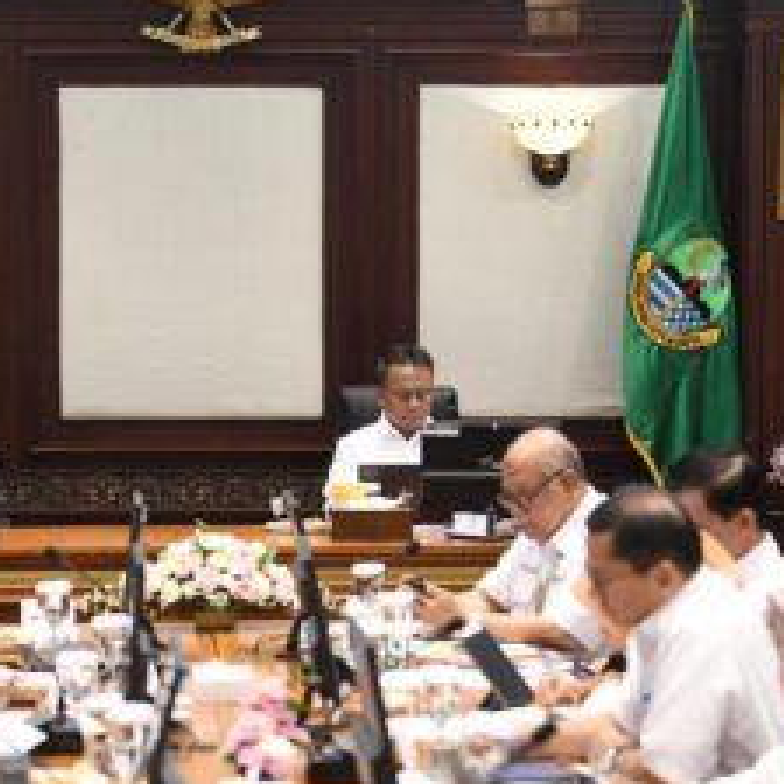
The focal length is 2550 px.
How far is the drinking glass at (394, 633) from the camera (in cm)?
631.2
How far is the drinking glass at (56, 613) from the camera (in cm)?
612.9
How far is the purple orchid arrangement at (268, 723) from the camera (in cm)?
466.0
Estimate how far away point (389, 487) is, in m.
8.47
